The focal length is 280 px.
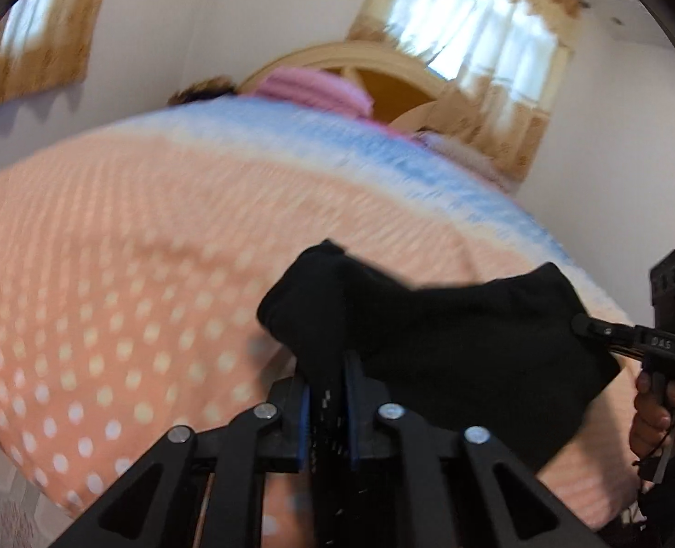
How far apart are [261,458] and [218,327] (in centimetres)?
9.7

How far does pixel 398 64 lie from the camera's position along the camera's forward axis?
4.566ft

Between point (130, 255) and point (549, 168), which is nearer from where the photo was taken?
point (130, 255)

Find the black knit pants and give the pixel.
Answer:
(450, 339)

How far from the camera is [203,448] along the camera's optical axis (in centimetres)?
6.1

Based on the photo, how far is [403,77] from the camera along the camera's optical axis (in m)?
1.435

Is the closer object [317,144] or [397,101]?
[317,144]

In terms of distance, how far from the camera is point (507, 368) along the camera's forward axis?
0.150 m

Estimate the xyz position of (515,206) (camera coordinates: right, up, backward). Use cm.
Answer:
(80.8, 31.2, -106.5)

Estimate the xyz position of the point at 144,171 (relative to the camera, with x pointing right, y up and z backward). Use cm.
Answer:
(-22.6, 12.5, -25.8)

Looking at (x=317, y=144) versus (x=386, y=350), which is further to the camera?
(x=317, y=144)

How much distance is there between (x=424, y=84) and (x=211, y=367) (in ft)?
6.341

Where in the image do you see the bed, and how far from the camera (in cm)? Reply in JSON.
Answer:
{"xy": [105, 271], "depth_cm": 14.1}

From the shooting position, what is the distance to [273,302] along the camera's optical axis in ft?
0.436

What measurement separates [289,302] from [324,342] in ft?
0.084

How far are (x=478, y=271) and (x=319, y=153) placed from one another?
0.355 metres

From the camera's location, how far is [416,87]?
1.463 metres

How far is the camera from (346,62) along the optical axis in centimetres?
141.5

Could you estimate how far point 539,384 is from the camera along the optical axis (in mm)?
145

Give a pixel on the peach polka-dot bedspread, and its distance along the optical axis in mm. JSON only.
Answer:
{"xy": [105, 303], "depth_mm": 126}
